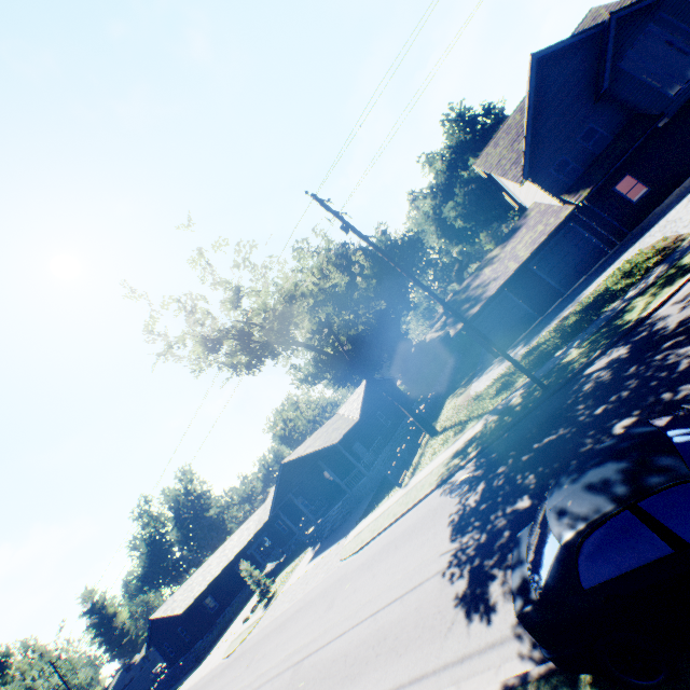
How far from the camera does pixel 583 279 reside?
21.4 m

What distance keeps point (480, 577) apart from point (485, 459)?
544cm

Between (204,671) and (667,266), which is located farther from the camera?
(204,671)

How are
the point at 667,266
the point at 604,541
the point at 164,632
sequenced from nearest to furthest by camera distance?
the point at 604,541, the point at 667,266, the point at 164,632

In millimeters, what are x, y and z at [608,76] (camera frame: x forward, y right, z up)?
(18359, 14028, 14315)

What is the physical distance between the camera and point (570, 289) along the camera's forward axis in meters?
22.4

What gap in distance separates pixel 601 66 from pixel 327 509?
121 feet

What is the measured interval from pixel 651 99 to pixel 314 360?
4166 centimetres

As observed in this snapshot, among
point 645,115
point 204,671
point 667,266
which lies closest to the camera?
point 667,266

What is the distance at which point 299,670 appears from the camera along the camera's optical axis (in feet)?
39.7

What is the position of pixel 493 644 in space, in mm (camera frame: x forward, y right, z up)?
(6004, 2580, -5207)

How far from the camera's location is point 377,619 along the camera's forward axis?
33.2ft

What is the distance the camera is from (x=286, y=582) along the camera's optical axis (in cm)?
2733

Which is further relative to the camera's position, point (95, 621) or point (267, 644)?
point (95, 621)

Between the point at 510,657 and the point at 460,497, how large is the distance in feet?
21.1

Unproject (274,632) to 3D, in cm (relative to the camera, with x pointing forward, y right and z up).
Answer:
(1870, -383, -1558)

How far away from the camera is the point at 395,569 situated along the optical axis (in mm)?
11797

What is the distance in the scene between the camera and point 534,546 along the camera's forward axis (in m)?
4.79

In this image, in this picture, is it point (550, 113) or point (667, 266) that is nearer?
point (667, 266)

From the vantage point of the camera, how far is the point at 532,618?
4.25 meters

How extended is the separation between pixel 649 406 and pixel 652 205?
19.5 meters

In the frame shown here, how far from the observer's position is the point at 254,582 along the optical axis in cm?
2869

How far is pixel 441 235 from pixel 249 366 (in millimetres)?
48888
